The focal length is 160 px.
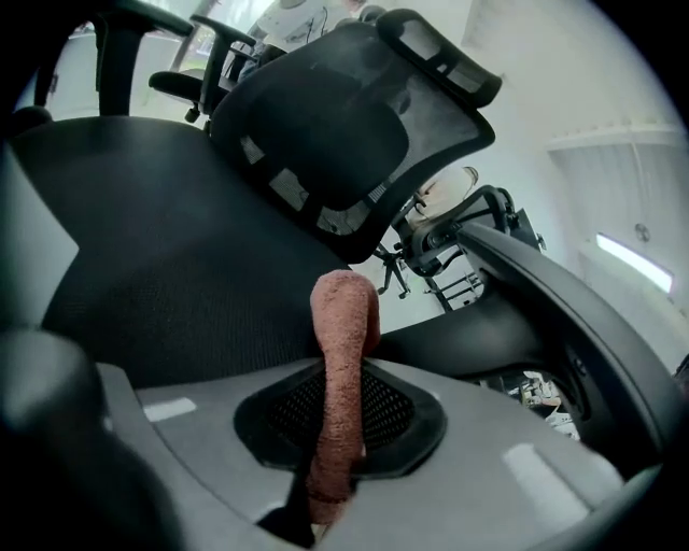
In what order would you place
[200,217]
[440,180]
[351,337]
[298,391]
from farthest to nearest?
[440,180] > [200,217] > [351,337] > [298,391]

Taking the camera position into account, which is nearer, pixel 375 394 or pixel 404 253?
pixel 375 394

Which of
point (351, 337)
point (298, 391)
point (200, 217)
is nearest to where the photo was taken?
point (298, 391)

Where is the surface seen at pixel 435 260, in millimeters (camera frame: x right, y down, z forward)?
(638, -113, 1057)

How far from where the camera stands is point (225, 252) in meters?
0.126

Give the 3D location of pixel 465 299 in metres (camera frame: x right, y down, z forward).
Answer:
(1.986, 0.373, 2.308)

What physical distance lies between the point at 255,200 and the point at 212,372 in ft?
0.792

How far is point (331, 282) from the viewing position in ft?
0.355

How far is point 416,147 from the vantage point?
0.259 meters

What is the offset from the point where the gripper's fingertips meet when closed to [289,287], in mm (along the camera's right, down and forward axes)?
(-48, -42, 50)

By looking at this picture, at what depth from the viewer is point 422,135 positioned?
25.3cm

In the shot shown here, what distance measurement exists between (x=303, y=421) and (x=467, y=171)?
165.3cm

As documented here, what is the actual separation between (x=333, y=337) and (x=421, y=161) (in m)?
0.354

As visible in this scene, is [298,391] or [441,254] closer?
[298,391]

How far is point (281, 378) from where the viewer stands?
0.063m

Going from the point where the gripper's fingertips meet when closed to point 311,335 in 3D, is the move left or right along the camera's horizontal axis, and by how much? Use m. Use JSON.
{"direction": "left", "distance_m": 0.022}

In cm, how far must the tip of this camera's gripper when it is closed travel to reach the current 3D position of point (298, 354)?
3.1

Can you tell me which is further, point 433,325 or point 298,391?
point 433,325

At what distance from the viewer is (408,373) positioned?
73 millimetres

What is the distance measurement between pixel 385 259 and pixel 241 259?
135.3 cm

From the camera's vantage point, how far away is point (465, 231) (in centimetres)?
13.2

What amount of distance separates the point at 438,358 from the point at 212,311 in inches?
6.10

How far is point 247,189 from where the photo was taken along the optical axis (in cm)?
22.7

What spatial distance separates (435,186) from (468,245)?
122.8cm

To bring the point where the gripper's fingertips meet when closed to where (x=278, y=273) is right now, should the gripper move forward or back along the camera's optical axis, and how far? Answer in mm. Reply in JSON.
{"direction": "forward", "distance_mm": 52}

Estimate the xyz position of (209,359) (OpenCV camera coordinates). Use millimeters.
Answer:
(-79, 48, 73)

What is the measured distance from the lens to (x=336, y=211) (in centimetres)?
32.2
